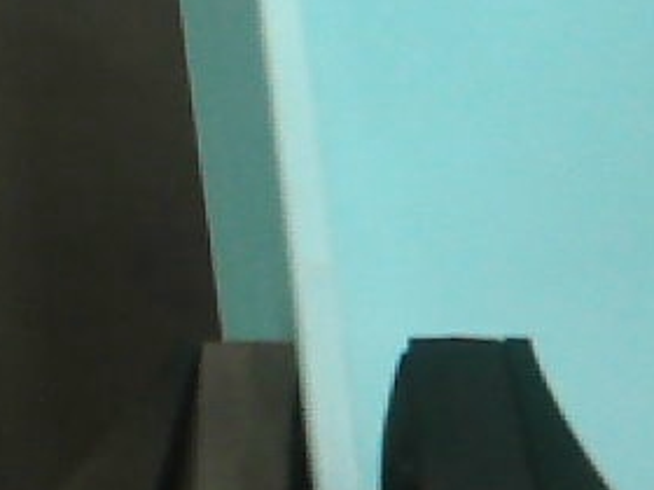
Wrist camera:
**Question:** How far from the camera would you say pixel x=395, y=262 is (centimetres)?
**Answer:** 22.2

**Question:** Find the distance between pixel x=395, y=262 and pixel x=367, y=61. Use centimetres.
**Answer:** 4.0

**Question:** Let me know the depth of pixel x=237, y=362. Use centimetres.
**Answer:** 11.4

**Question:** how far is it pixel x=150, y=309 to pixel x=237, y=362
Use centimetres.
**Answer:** 42.5

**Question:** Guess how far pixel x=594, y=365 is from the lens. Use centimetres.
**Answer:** 21.9

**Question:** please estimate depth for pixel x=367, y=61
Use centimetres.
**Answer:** 22.7

